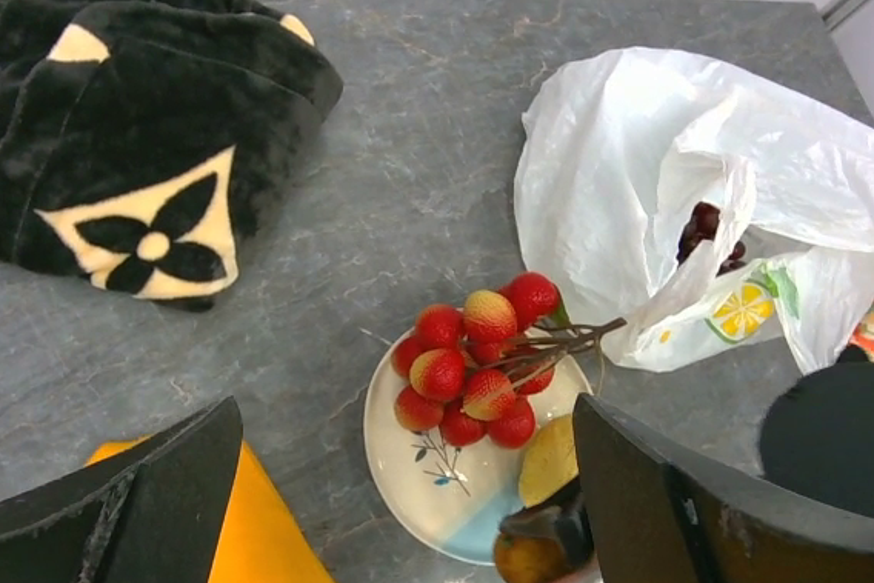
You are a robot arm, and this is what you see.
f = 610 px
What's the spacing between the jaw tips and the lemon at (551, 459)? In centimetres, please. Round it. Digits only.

32

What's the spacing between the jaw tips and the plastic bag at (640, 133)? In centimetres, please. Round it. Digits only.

42

